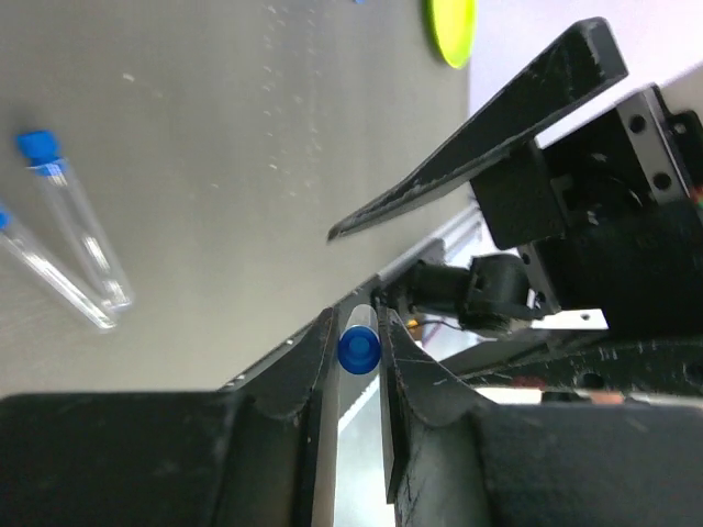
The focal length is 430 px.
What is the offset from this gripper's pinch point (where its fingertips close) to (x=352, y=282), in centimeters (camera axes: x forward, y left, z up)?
(26.9, 0.6, 0.1)

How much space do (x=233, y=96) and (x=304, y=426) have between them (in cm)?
25.3

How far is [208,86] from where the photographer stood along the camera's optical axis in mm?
247

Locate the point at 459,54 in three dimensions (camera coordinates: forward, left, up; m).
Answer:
(0.554, -0.133, 0.273)

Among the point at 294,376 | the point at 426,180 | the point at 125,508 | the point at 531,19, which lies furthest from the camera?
the point at 531,19

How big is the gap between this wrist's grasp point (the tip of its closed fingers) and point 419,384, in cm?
6.8

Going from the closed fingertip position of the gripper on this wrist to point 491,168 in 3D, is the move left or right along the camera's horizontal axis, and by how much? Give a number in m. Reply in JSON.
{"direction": "right", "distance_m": 0.051}

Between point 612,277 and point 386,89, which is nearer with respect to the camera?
point 612,277

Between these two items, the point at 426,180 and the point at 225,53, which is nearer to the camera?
the point at 426,180

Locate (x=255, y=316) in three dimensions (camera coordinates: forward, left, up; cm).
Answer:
(30.6, 7.2, -3.7)

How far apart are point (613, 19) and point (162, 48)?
62.2cm

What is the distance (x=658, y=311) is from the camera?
0.143m

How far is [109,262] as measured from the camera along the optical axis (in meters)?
0.209

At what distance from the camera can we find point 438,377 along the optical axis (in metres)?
0.087

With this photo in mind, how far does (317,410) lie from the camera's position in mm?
69

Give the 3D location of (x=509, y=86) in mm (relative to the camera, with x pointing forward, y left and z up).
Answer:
(146, -52, 61)

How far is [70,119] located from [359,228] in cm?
13.7

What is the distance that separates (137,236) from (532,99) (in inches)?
7.63

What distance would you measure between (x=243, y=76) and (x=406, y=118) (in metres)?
0.248

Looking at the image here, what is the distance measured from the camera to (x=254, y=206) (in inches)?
11.49

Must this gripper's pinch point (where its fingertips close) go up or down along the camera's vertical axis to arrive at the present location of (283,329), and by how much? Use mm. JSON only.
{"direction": "down", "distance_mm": 32}

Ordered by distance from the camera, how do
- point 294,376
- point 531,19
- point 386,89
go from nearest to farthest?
point 294,376, point 386,89, point 531,19

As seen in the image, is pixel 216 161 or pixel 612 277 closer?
pixel 612 277

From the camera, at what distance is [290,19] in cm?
29.9

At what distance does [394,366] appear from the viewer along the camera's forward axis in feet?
0.302

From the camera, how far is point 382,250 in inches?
18.30

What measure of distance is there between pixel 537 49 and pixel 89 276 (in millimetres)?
674
